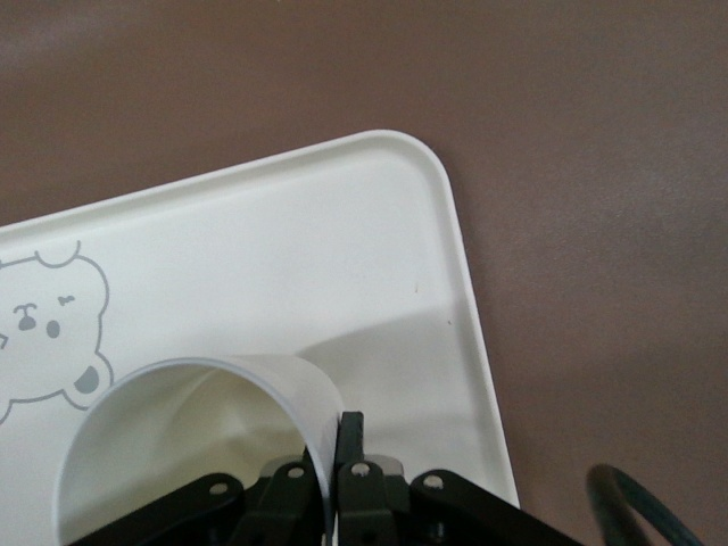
Is the surface at (667, 52) at less than 400 millimeters from the camera? (Y/N)
Y
Camera distance of the surface at (466, 449), in millimetres? Answer in a sentence.
The surface at (466, 449) has a depth from the camera of 202 millimeters.
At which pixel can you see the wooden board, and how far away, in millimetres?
This photo doesn't show any wooden board.
Can you see the cup? (Y/N)
Y
